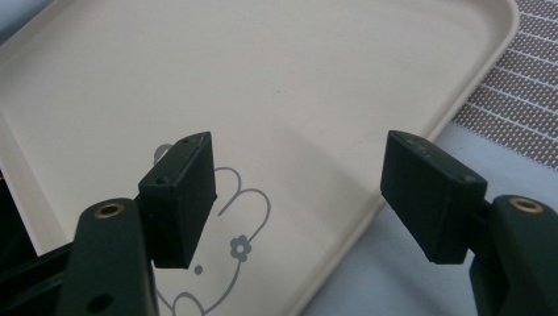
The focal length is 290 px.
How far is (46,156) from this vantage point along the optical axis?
8.34 inches

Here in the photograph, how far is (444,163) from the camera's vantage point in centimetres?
7.6

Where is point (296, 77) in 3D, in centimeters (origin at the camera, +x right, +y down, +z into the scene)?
(1.1, -4.9, 17.4)

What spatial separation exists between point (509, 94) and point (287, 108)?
109 mm

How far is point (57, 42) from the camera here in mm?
281

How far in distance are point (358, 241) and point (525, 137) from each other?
0.283 ft

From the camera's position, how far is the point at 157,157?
178 millimetres

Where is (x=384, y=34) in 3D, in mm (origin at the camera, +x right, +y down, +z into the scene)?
(63, -72, 168)

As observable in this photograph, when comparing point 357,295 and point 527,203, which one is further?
point 357,295

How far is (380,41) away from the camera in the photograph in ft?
0.547

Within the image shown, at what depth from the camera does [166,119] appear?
0.191m

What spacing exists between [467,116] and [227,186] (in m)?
0.125

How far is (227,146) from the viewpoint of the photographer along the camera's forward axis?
166 millimetres

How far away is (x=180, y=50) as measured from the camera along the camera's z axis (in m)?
0.219

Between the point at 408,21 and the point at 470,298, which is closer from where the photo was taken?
the point at 470,298

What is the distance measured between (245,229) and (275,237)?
1.6 cm

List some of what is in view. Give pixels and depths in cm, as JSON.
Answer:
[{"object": "beige tray", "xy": [263, 79], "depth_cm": 18.1}]

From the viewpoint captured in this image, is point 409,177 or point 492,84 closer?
point 409,177
